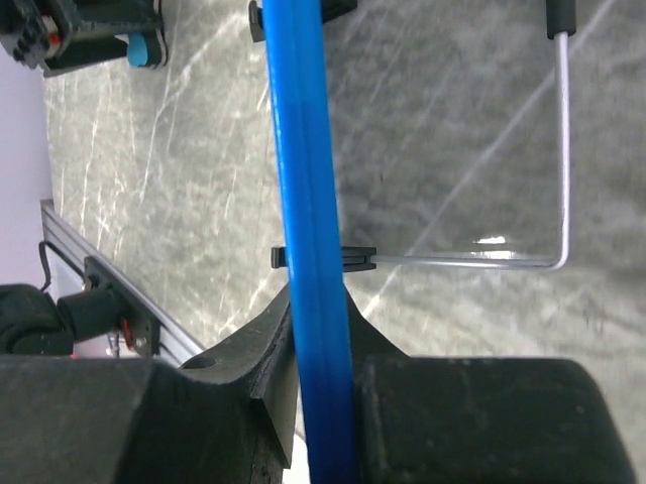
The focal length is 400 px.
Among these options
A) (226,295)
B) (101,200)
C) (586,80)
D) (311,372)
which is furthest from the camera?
(101,200)

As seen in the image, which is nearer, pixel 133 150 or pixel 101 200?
pixel 133 150

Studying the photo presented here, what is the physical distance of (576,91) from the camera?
0.547ft

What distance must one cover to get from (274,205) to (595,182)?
8.09 inches

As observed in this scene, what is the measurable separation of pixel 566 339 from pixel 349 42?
198 mm

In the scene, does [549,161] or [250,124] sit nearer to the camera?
[549,161]

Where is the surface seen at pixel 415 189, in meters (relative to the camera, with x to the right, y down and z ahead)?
(0.047, -0.029, 0.224)

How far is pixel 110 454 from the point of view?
29 millimetres

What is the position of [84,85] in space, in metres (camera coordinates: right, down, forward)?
(-0.307, -0.193, 0.488)

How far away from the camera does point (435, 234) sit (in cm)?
22.1

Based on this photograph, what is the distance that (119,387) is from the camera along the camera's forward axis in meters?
0.032

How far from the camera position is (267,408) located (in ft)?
0.231

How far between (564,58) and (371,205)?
121 millimetres

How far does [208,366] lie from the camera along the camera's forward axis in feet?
0.236

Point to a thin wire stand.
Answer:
(564, 151)

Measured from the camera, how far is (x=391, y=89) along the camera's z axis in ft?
0.728

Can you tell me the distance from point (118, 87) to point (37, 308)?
0.263 meters

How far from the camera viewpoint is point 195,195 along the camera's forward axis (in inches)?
14.54
